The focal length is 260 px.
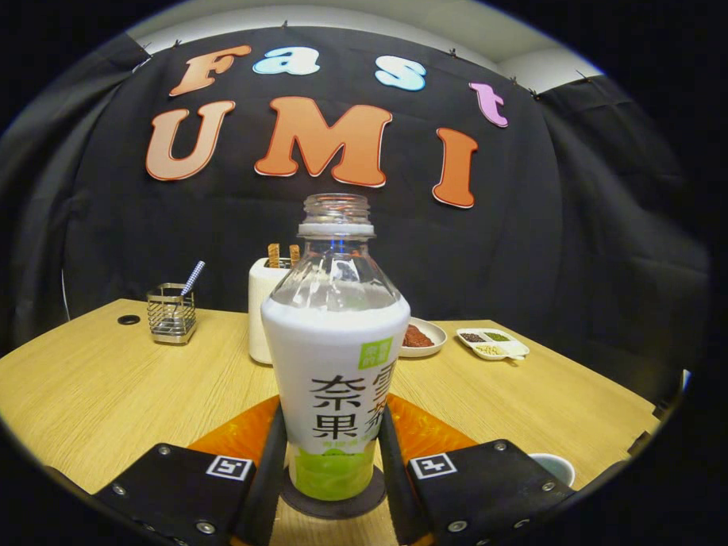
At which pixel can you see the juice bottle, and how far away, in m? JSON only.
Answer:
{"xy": [335, 363], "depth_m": 0.081}

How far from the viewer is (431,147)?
2.207 feet

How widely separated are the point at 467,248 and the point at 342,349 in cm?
75.2

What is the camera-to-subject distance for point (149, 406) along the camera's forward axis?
0.17 metres

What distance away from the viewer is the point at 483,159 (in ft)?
2.41

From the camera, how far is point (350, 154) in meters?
0.61

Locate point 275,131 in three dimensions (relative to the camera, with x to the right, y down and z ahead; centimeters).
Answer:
(-21.2, -42.5, 55.0)

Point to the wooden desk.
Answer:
(97,386)

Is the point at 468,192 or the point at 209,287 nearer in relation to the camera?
the point at 209,287

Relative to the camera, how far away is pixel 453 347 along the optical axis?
1.590ft

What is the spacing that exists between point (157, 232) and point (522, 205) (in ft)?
3.87

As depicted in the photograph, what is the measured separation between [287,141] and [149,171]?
1.333ft

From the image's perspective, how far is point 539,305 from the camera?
89.2 centimetres

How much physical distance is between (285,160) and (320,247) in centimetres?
59.3

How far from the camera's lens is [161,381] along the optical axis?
21.9 cm

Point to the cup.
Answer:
[552, 467]

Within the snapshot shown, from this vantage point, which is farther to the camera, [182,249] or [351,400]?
[182,249]

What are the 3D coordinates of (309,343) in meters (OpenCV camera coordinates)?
(-0.017, 0.026, 0.079)

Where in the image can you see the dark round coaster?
(335, 509)

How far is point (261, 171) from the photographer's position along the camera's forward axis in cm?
56.0

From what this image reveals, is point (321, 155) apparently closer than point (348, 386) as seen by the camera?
No
